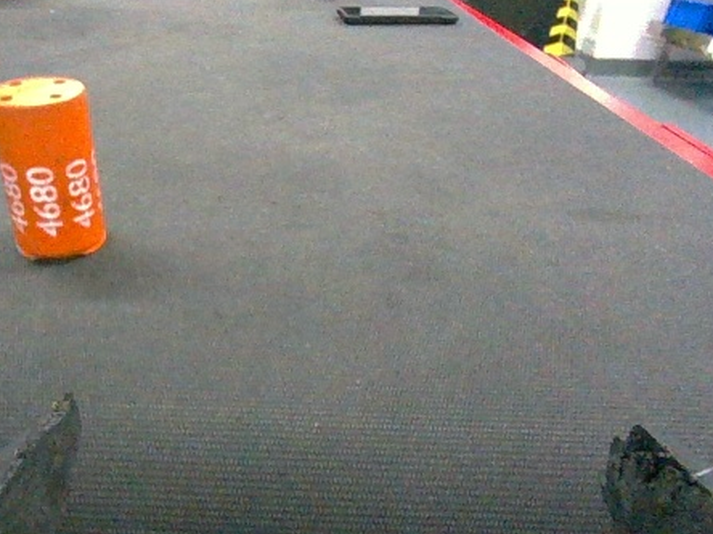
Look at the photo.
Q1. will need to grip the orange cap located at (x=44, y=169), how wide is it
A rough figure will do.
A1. ~4 centimeters

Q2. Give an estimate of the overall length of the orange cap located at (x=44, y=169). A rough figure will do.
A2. ~9 centimeters

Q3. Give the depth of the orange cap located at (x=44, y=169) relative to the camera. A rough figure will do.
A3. ~29 centimeters

